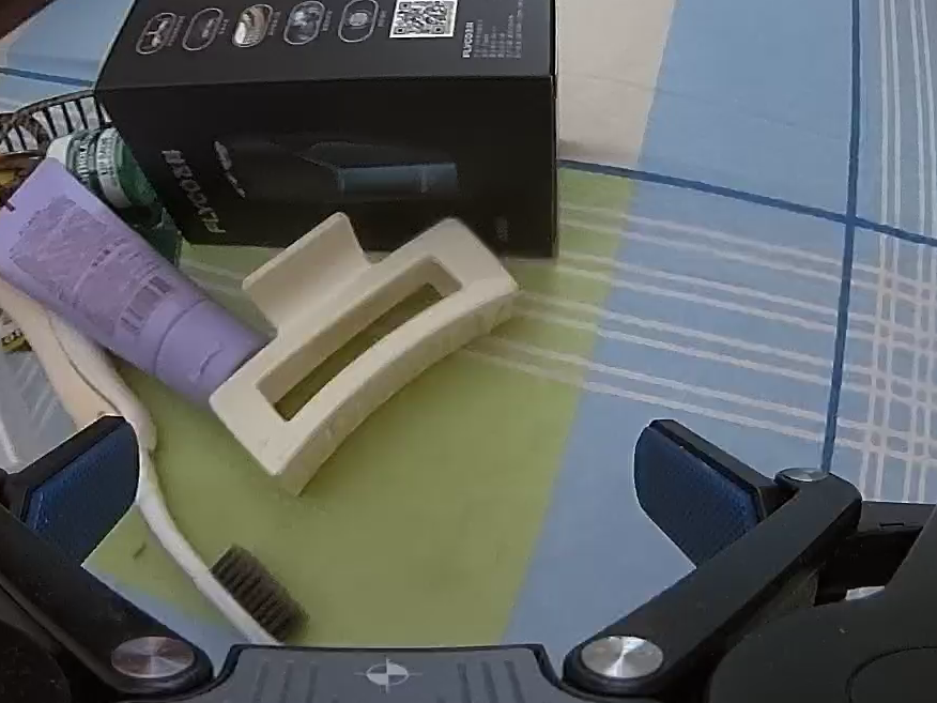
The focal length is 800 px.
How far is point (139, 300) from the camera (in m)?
0.225
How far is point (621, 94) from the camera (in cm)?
27.6
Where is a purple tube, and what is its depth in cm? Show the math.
Location: (52, 241)
Opposite edges: (84, 332), (154, 250)
Size in the image = √((154 − 84)² + (332 − 250)²) = 108 px
Actual size ≈ 3.3 cm
Depth = focal length × actual size ÷ size in the image = 800 × 3.3 ÷ 108 = 24.4 cm
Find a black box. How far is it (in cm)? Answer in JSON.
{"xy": [397, 101], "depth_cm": 20.0}
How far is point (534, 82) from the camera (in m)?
0.188
